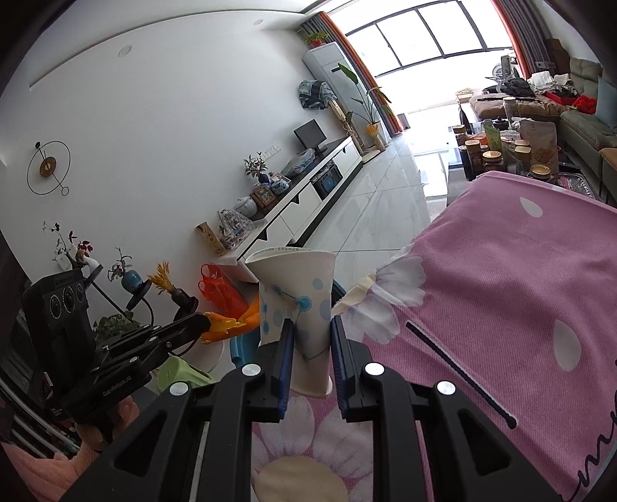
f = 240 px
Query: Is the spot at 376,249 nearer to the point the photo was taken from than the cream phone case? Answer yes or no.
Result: I can't answer that: there isn't a cream phone case in the photo.
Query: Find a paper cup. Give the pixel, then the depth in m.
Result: 299,294, 0.112 m
